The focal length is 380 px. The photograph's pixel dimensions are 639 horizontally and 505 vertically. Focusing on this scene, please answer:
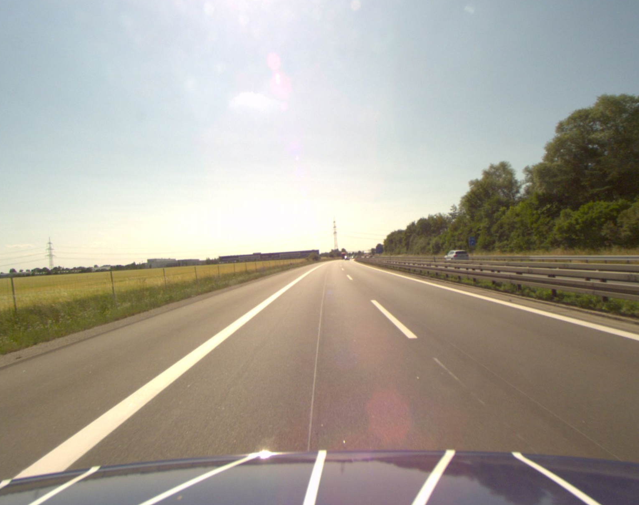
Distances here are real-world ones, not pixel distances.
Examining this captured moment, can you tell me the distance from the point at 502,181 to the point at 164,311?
78381mm

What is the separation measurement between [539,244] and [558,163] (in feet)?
33.1

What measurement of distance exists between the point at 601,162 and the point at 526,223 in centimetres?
1130

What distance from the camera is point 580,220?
37.3 m

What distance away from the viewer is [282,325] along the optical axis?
30.3ft

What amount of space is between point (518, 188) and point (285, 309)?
3170 inches

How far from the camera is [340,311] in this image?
11.1 meters

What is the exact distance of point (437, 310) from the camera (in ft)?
34.7

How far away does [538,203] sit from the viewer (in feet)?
159

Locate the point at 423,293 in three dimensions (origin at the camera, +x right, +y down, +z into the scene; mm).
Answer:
(4125, 1643, 14942)

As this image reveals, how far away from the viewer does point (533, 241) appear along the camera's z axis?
4710cm

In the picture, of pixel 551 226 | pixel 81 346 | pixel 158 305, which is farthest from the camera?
pixel 551 226

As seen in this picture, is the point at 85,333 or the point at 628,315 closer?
the point at 628,315

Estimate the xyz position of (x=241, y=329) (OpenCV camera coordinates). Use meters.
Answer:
(-1.84, 1.82, 8.87)

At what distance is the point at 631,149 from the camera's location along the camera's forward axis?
41.7 meters

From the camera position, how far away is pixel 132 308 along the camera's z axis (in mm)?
13273

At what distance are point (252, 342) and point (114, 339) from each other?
3.29 metres

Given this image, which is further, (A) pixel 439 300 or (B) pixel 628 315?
(A) pixel 439 300

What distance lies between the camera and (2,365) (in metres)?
6.72

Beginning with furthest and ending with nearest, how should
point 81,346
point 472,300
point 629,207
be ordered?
point 629,207
point 472,300
point 81,346

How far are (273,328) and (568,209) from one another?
43.1 meters

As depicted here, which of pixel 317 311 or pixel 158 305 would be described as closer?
pixel 317 311

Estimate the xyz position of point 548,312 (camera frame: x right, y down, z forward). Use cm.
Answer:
(605, 159, 992)
